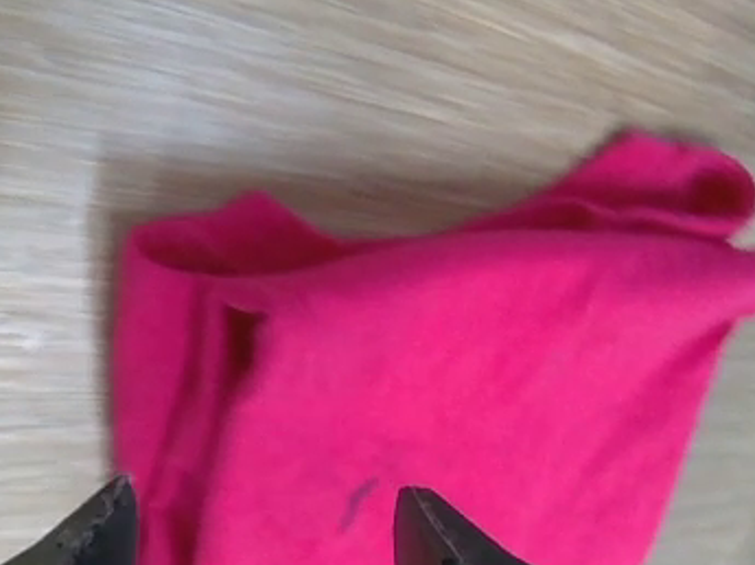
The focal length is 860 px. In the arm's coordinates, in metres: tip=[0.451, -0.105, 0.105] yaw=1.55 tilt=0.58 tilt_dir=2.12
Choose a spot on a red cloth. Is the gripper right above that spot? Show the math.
Red cloth: at (515, 362)
Where the gripper would land: (98, 286)
Gap right in the image ≈ 0.120 m
Gap up in the image ≈ -0.043 m
Image right, in the arm's axes = (cos(yaw), sin(yaw)) = (cos(1.55), sin(1.55)) = (0.021, 1.000)
Image up, in the arm's axes = (-sin(yaw), cos(yaw)) = (-1.000, 0.021)
Move = gap right × image right + gap up × image up = 0.120 × (0.021, 1.000) + (-0.043) × (-1.000, 0.021) = (0.046, 0.119) m
Goal = tip + move = (0.451, -0.105) + (0.046, 0.119) = (0.497, 0.014) m
Length of the move = √(0.046² + 0.119²) = 0.128 m
Lined up (within 0.02 m)? 0.128 ≥ 0.02, so no
